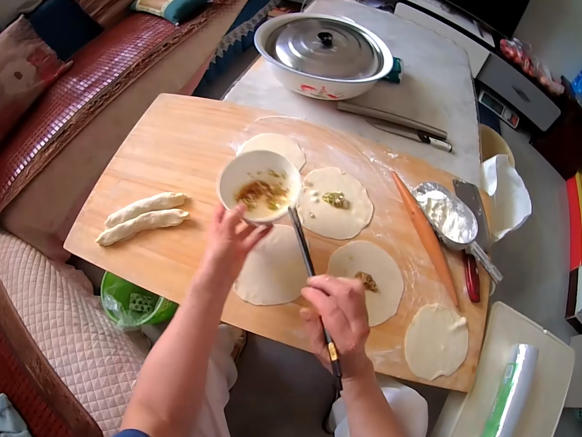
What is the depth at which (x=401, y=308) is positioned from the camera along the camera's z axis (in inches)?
19.93

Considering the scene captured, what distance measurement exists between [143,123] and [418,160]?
2.296 feet

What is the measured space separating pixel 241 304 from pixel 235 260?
113mm

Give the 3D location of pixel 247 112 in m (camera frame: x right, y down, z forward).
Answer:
(-0.101, -0.267, 0.690)

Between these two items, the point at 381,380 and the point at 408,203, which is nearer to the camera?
the point at 381,380

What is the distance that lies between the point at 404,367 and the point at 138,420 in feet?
1.49

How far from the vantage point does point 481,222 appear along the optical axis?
0.61m

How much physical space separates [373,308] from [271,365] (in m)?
0.57

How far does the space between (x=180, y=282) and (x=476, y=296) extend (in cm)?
60.7

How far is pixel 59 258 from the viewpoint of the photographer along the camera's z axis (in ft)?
2.56

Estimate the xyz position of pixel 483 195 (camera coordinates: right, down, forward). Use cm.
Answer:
(51.6, -7.4, 64.9)

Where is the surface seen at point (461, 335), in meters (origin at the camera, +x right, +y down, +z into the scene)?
(0.362, 0.224, 0.489)

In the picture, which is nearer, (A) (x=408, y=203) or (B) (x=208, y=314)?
(B) (x=208, y=314)

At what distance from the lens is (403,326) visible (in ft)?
1.62

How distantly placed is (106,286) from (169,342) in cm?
51.9

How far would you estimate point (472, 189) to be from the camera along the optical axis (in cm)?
64.5

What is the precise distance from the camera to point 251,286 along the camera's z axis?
1.636ft

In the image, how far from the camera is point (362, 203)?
0.59 meters

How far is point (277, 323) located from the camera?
46.3 centimetres

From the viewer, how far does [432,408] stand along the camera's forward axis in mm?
541
